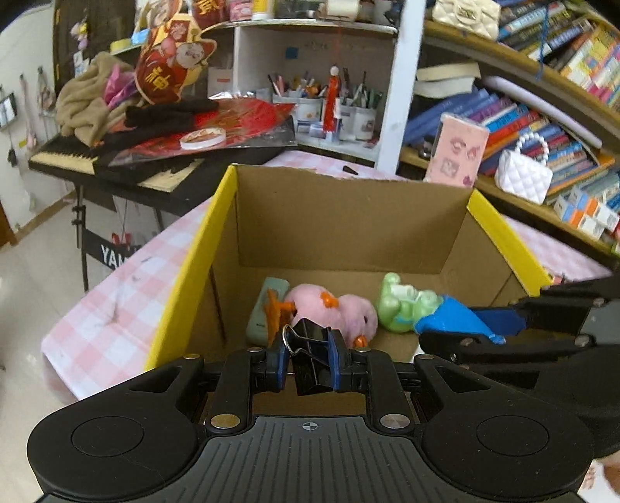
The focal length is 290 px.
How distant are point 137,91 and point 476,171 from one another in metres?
0.927

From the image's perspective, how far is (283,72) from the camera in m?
0.738

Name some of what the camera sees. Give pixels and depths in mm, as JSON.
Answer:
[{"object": "brown cardboard box", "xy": [351, 217], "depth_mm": 267}, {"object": "pink plush chick", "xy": [333, 312], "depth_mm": 206}, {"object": "pale green toy", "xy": [403, 306], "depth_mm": 237}, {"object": "pink-and-white checked tablecloth", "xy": [112, 306], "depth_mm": 246}]

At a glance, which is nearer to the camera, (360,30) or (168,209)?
(168,209)

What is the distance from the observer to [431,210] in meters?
0.263

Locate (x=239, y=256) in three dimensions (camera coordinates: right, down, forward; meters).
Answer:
(-0.074, -0.011, 0.291)

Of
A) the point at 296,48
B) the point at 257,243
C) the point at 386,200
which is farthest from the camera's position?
the point at 296,48

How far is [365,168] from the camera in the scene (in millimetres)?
554

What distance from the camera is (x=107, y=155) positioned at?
1.442ft

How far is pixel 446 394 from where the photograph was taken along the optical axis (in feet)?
0.219

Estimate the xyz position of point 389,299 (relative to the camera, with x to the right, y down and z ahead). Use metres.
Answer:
(0.065, 0.027, 0.235)

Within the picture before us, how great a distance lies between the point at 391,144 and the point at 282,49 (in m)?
0.512

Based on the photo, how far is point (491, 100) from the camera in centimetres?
44.2

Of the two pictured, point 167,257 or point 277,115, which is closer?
point 167,257

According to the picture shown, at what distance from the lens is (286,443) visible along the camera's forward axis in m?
0.053

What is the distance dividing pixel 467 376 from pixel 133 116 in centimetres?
69.3

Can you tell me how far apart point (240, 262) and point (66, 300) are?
1.349 metres

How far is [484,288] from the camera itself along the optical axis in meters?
0.233
